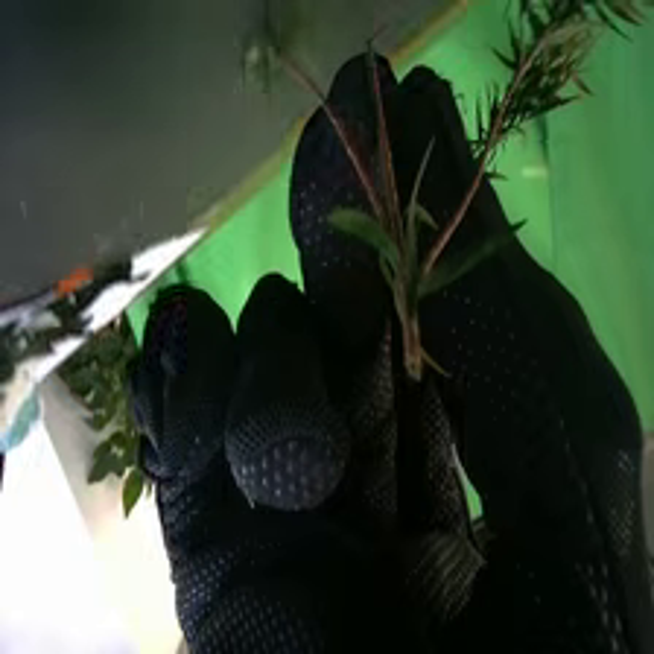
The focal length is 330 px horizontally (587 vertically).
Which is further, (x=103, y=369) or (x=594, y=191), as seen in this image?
(x=103, y=369)

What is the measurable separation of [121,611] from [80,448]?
0.86 metres

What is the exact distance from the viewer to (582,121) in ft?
3.58

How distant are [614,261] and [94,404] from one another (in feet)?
10.82

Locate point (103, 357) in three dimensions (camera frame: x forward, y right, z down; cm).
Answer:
(262.9, -181.9, 14.9)

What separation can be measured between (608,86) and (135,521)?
140.09 inches

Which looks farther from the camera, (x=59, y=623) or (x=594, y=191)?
(x=59, y=623)

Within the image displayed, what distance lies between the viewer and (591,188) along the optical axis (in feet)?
3.69

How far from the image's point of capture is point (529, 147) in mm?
1128

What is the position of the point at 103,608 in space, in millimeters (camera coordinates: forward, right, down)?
(2728, -1891, 1335)

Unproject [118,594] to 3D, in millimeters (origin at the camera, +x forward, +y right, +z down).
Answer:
(2785, -1806, 1293)

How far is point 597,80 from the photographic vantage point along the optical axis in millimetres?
1066

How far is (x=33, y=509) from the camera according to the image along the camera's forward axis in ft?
8.49

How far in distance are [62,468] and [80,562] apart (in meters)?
0.48

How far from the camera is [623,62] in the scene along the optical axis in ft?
3.44

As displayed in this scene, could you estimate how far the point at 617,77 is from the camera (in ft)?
3.47

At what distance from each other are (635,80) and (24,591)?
13.695 ft

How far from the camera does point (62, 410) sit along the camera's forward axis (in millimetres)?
2545

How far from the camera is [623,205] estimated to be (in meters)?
1.12

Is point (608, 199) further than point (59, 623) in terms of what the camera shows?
No

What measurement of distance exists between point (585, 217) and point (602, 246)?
8.9 centimetres
